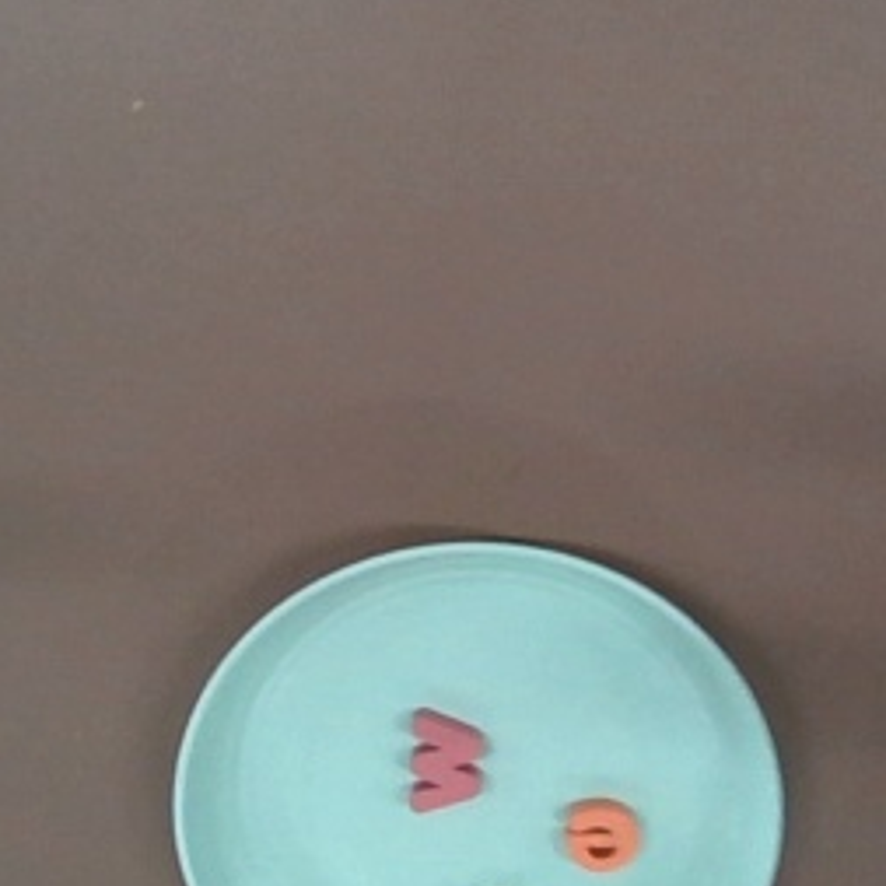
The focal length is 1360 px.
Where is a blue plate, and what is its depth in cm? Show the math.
Location: (355, 845)
Opposite edges: (176, 808), (779, 808)
Size in pixels = 779 - 176 = 603 px
Physical size ≈ 19.7 cm
Depth = focal length × physical size / size in pixels = 1360 × 19.7 / 603 = 44.4 cm
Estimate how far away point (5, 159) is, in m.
0.407
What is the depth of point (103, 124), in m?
0.404
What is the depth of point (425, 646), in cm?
44.7
